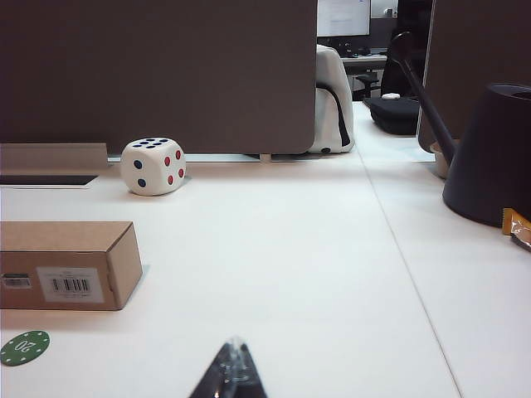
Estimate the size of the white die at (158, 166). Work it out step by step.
Physical size ≈ 10.6 cm
Edges: (120, 166), (185, 166)
Size in pixels = 185 − 120 = 65 px
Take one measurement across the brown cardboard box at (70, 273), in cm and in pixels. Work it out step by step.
Physical size ≈ 8.9 cm
Edges: (70, 221), (70, 308)
Size in pixels = 308 − 221 = 87 px
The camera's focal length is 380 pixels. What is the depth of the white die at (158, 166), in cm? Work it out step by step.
Depth = focal length × physical size / size in pixels = 380 × 10.6 / 65 = 62.0 cm
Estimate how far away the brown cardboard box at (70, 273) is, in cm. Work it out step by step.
Depth = focal length × physical size / size in pixels = 380 × 8.9 / 87 = 38.9 cm
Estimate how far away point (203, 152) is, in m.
0.78
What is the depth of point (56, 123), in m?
0.78
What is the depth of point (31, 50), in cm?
71.3
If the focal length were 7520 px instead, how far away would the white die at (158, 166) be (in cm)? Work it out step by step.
Depth = focal length × physical size / size in pixels = 7520 × 10.6 / 65 = 1226.3 cm
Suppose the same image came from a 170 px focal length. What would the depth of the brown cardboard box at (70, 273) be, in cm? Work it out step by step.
Depth = focal length × physical size / size in pixels = 170 × 8.9 / 87 = 17.4 cm
